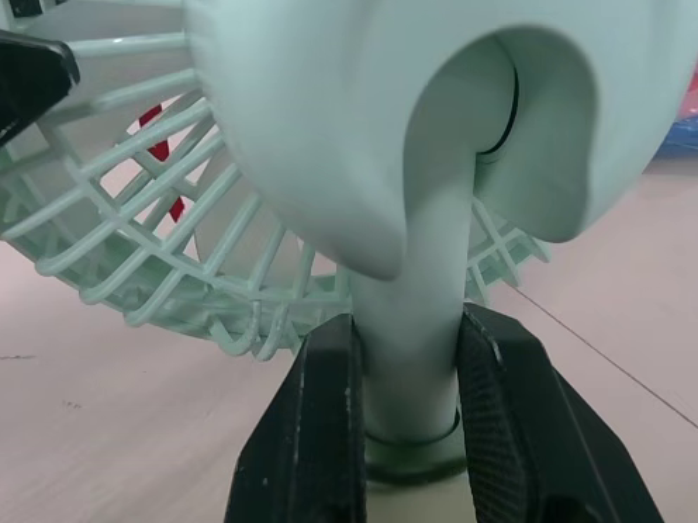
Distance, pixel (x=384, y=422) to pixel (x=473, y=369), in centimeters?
Best guess: 2.3 centimeters.
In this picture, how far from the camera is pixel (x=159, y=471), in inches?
I'd estimate 9.3 inches.
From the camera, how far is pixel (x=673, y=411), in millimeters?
That's 220 millimeters.
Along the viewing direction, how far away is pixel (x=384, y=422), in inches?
Close to 3.7 inches.
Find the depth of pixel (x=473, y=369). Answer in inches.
3.1 inches or so.
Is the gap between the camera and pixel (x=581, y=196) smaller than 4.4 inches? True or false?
true
